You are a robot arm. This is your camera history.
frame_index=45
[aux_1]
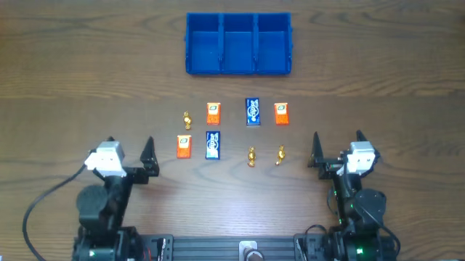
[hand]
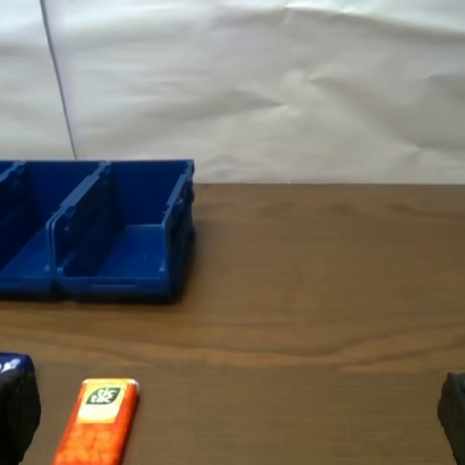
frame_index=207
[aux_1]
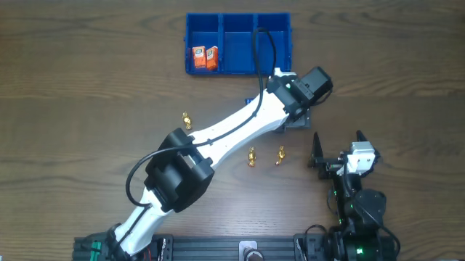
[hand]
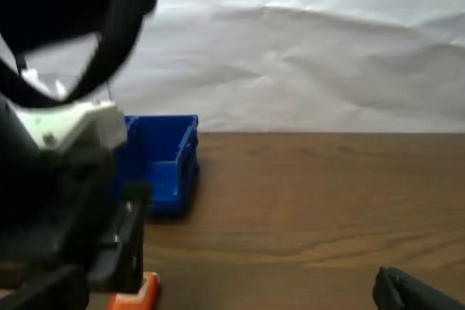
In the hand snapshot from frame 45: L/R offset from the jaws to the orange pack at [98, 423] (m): left by 0.092
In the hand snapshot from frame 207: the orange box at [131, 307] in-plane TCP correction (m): left by 0.090, down by 0.150
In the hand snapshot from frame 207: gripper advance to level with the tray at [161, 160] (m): 0.382
